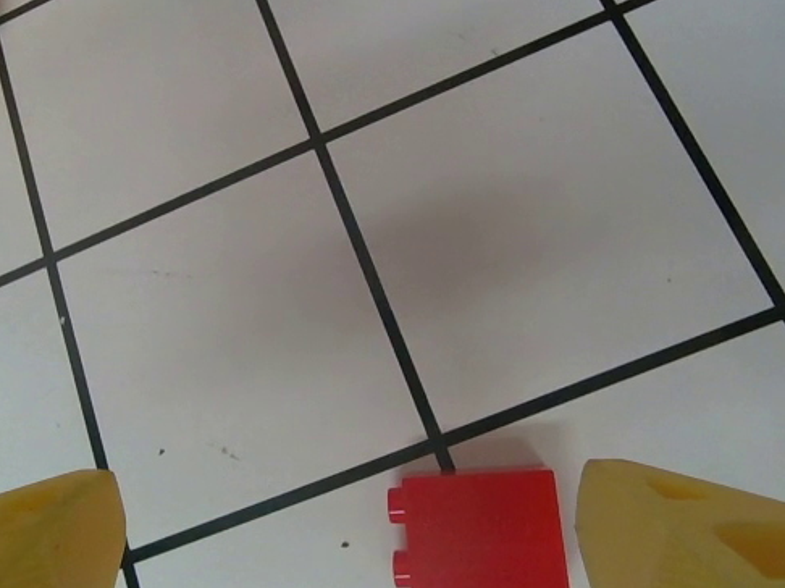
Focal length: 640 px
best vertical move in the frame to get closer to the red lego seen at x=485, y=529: down
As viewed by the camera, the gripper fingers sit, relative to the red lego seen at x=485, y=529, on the left.
